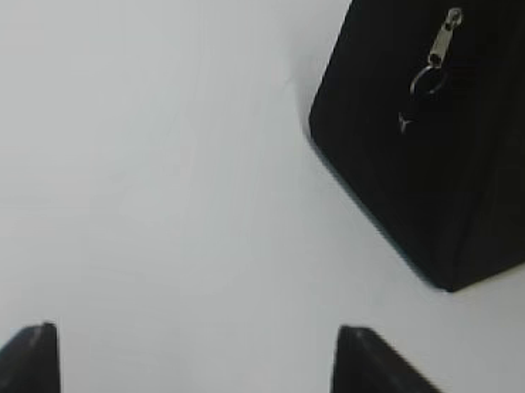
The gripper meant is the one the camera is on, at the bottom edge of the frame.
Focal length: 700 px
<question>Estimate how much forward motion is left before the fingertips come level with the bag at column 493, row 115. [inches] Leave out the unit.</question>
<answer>9.3</answer>
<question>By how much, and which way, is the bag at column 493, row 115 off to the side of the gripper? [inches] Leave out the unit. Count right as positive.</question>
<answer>5.9</answer>
